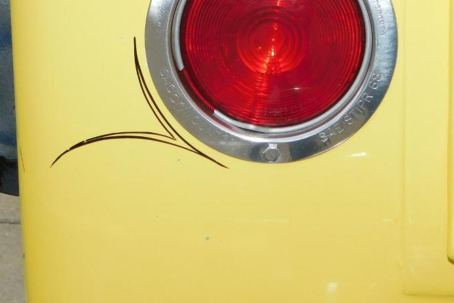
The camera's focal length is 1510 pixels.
Find the distance between the red round tail light at (271, 38) and the camera. (in mm) Just the number.
834
